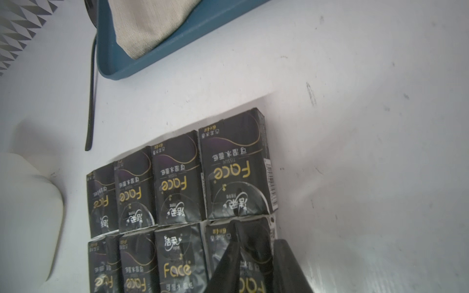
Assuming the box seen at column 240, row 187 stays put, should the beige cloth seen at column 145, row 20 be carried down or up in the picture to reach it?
down
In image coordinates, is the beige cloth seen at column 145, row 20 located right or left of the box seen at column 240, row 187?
left
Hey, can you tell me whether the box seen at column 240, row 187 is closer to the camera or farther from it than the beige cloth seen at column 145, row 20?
closer
